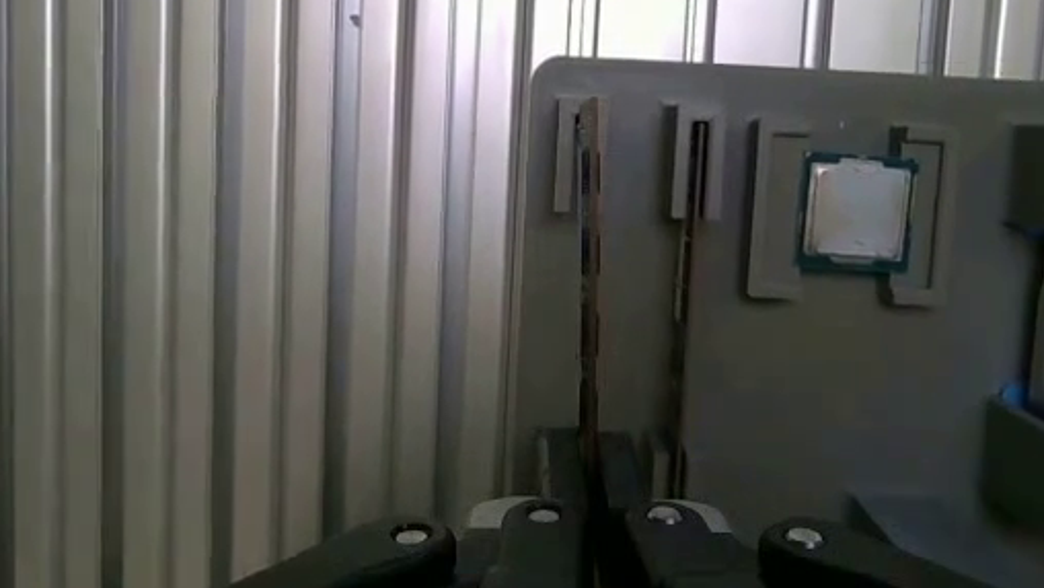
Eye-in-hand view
A gripper closing on the square silver chip at (858, 204) needs an opening of about 3.2 cm.
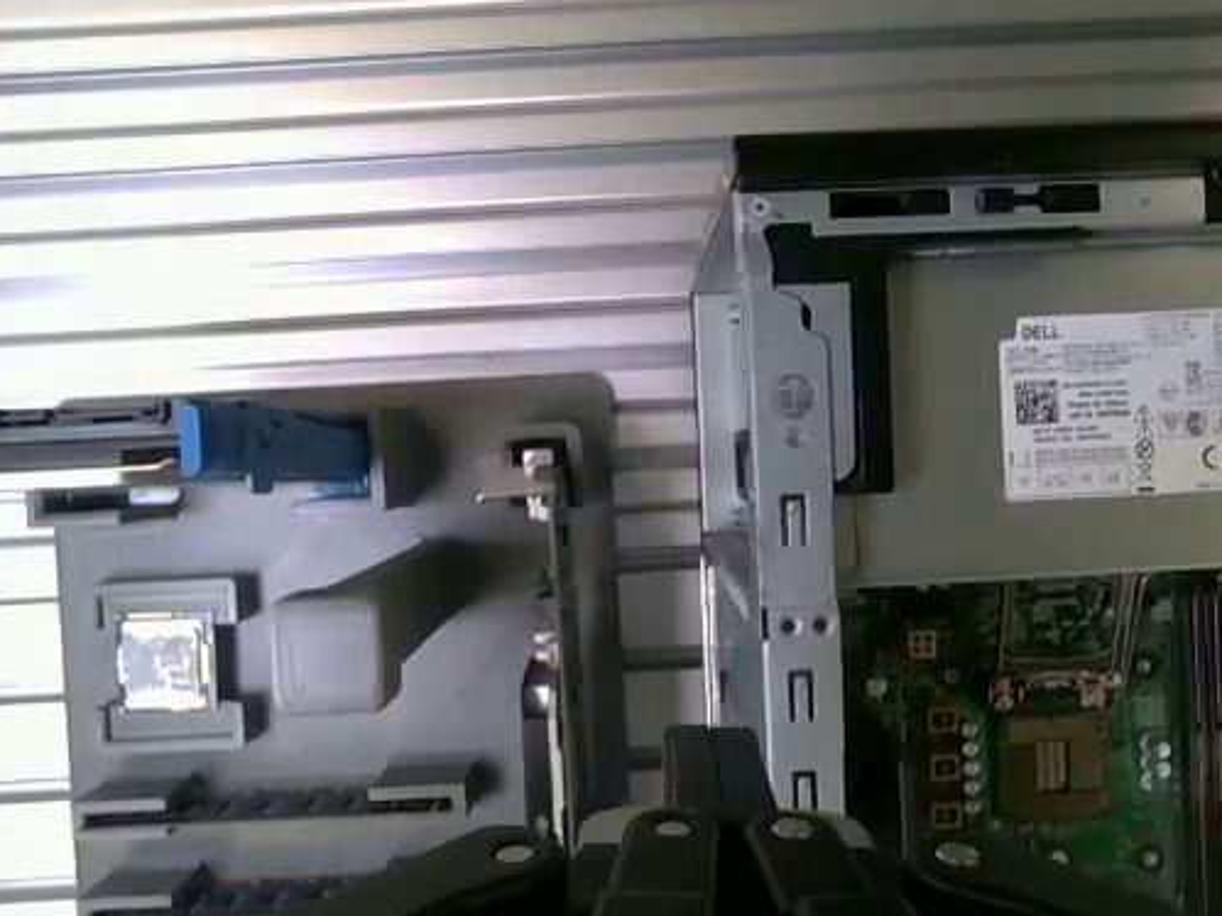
A gripper closing on the processor chip at (165, 657) needs an opening of about 3.6 cm.
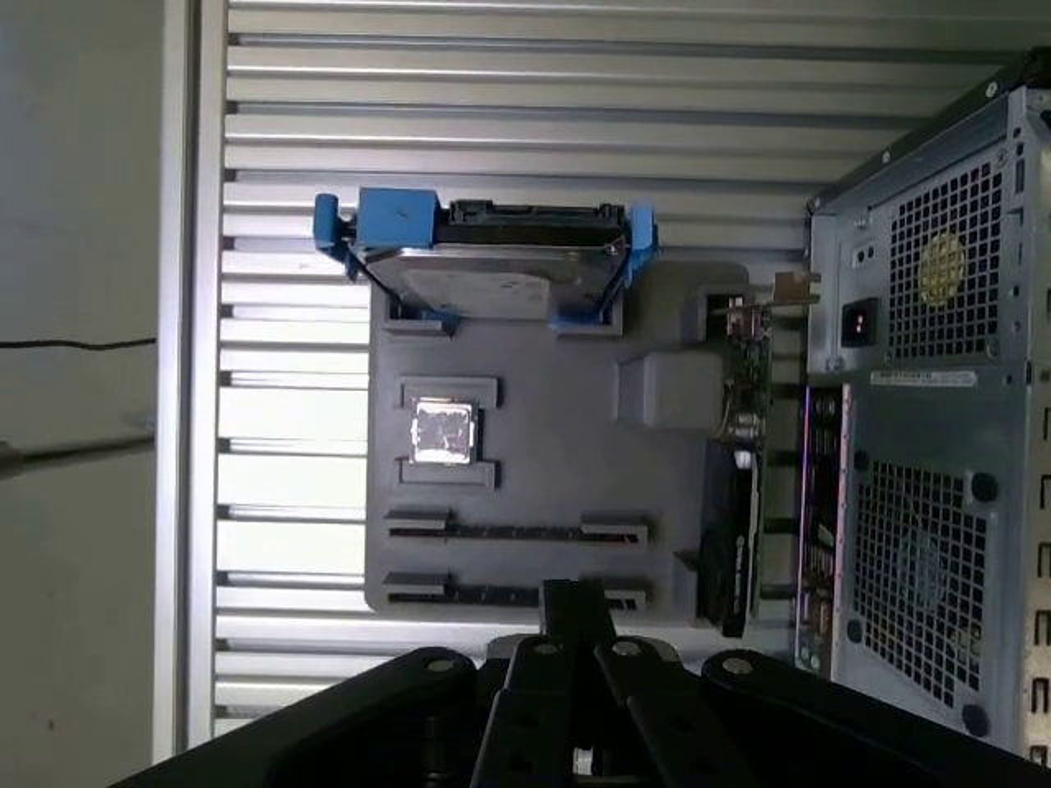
A gripper closing on the small silver chip at (444, 426) needs an opening of about 3.5 cm.
